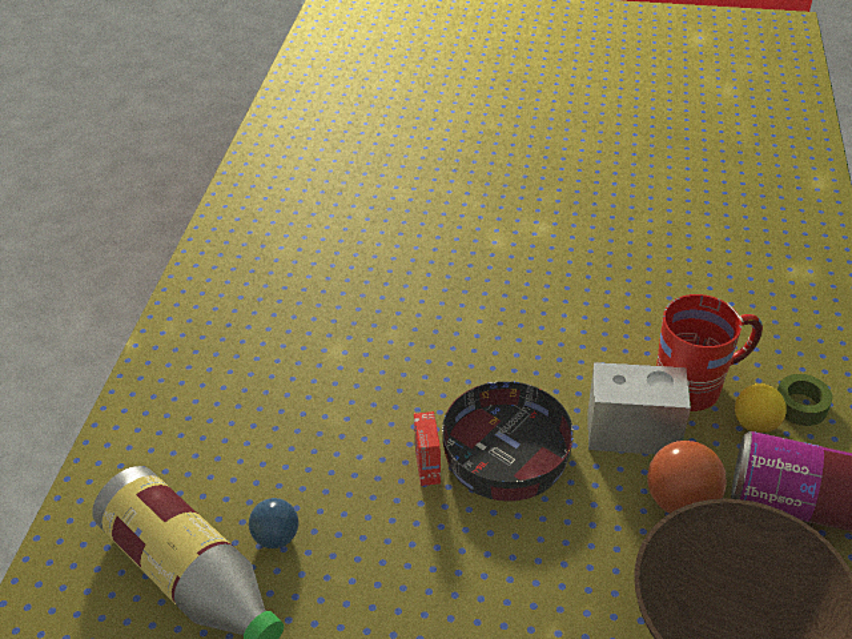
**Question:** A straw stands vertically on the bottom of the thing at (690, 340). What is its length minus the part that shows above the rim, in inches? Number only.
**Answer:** 3.5

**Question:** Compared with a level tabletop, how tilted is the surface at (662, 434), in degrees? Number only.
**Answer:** 90

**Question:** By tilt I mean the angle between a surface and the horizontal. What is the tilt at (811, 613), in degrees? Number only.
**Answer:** 46

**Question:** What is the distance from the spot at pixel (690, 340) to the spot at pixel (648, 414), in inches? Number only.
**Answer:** 5.1

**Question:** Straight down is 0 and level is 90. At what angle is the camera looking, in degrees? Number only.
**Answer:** 46

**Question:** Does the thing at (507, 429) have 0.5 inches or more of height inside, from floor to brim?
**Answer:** Yes.

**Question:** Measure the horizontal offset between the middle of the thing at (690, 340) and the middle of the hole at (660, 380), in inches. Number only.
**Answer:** 2.7

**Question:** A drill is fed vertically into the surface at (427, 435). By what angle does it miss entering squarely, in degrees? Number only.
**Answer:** 0

